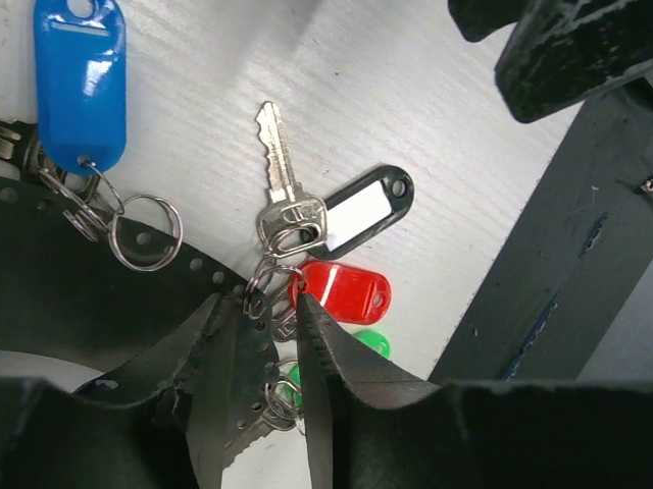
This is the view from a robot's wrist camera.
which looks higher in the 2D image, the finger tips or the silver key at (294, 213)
The silver key at (294, 213)
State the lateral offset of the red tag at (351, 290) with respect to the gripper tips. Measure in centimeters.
Right by 3.3 cm
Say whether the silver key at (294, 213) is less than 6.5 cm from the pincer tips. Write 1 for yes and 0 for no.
1
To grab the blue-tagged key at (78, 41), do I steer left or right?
Left
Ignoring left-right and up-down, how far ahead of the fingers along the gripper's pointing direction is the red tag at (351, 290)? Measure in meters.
0.018 m
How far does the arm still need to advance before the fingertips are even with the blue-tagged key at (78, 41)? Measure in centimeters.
2.8 cm
